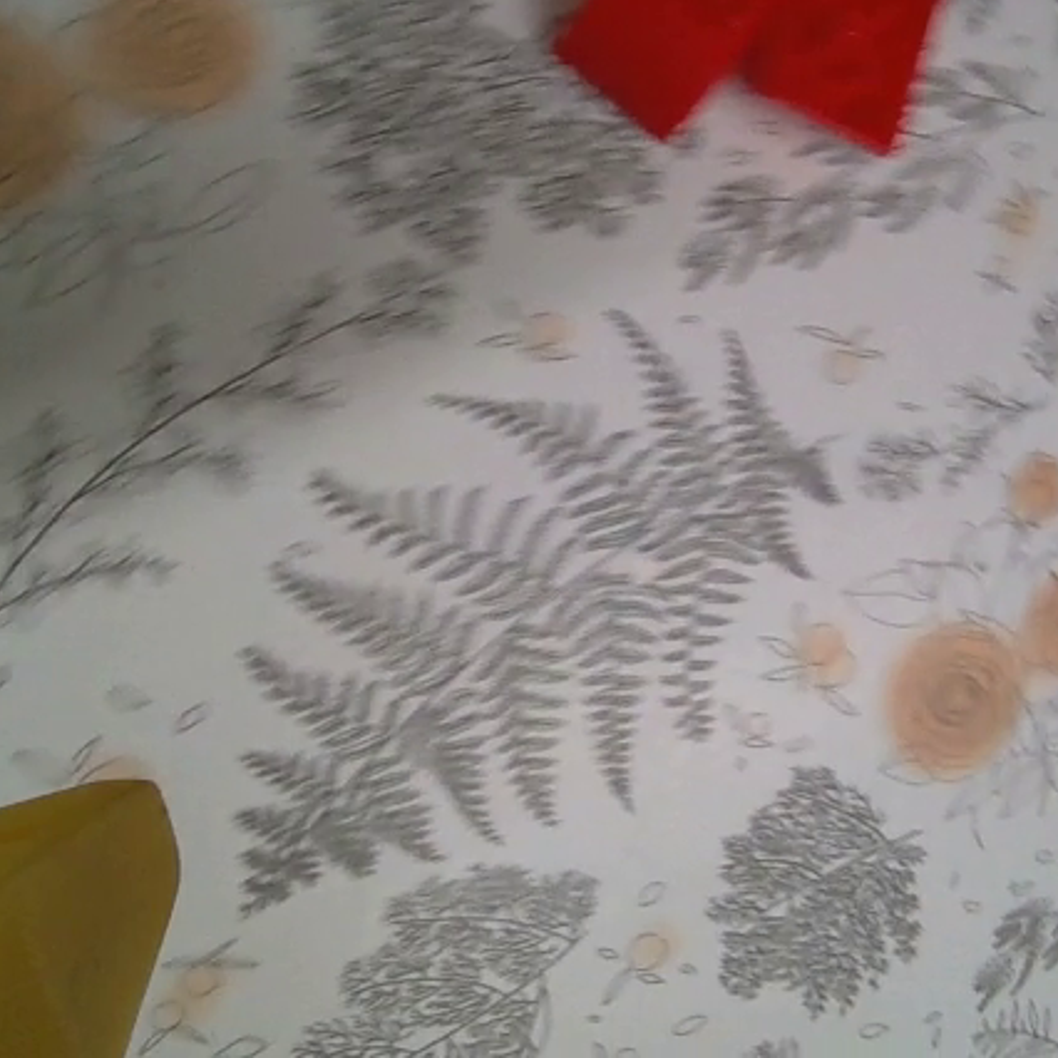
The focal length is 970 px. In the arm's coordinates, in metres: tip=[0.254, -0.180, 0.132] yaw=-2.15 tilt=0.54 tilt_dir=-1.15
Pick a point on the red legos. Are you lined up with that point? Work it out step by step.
Red legos: pixel (751, 1)
Where the gripper would land: (459, 626)
Offset right in the picture ≈ 0.058 m
Offset up in the picture ≈ 0.129 m
Picture right, in the arm's axes = (cos(yaw), sin(yaw)) = (cos(-2.15), sin(-2.15)) = (-0.547, -0.837)
Picture up, in the arm's axes = (-sin(yaw), cos(yaw)) = (0.837, -0.547)
Move = offset right × picture right + offset up × picture up = 0.058 × (-0.547, -0.837) + 0.129 × (0.837, -0.547) = (0.076, -0.119) m
Goal = tip + move = (0.254, -0.180) + (0.076, -0.119) = (0.330, -0.299) m
Distance to move = √(0.076² + (-0.119)²) = 0.141 m
Lined up (within 0.02 m)? 0.141 ≥ 0.02, so no
